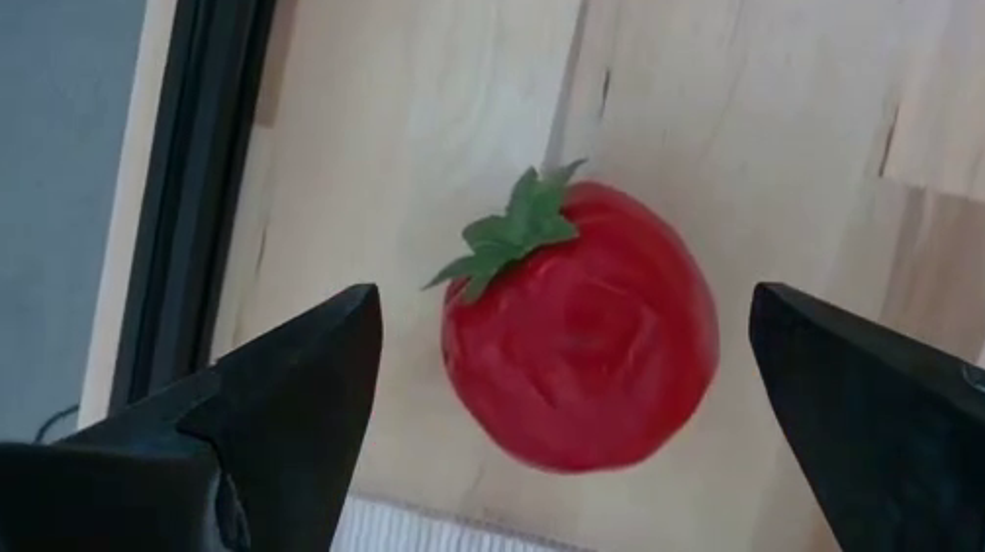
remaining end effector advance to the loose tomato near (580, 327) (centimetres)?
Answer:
1.7 centimetres
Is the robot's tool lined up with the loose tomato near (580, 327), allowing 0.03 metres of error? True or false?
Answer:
true
